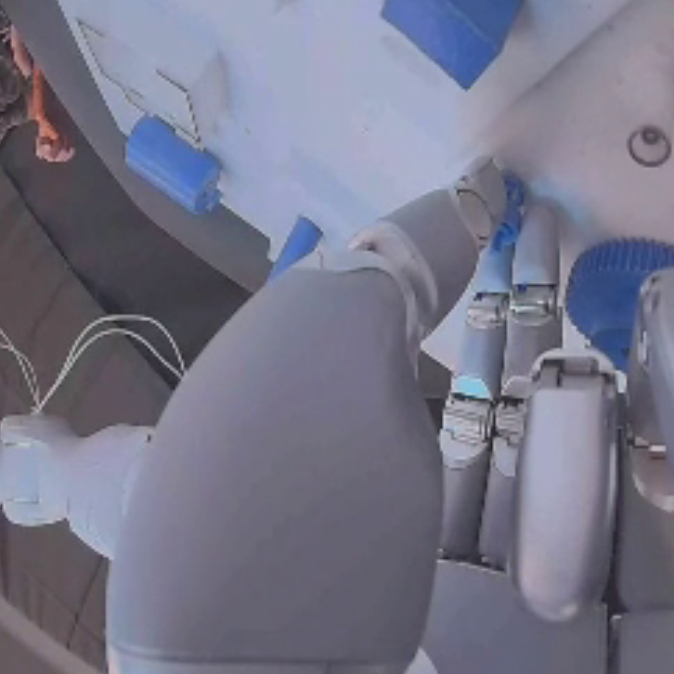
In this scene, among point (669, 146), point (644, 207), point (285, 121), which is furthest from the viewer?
point (285, 121)

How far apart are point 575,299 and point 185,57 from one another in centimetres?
17.0

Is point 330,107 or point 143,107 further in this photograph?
point 143,107

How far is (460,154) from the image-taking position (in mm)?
109

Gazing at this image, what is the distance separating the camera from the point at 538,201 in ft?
0.336

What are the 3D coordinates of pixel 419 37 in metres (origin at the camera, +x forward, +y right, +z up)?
(0.062, 0.014, 0.045)

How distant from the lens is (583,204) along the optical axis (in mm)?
91

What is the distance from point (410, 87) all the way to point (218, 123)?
14.3 centimetres

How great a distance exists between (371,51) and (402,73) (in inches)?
0.41

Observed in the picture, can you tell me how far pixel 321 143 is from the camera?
6.19 inches

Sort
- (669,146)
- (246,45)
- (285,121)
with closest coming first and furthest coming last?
(669,146) < (246,45) < (285,121)

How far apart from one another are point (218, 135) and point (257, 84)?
0.077m

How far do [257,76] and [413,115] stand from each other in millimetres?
75

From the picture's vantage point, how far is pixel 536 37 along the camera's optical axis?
0.062m

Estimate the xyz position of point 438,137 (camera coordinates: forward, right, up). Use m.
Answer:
(0.109, 0.031, 0.051)

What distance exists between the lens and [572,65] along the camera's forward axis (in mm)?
65

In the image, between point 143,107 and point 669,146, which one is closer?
point 669,146

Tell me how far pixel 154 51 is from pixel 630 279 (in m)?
0.188

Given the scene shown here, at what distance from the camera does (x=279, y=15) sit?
0.353 feet

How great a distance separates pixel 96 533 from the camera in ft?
0.988

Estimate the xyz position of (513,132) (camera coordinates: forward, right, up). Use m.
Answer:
(0.090, 0.047, 0.046)

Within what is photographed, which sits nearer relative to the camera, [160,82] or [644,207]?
[644,207]

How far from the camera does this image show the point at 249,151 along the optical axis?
212 mm
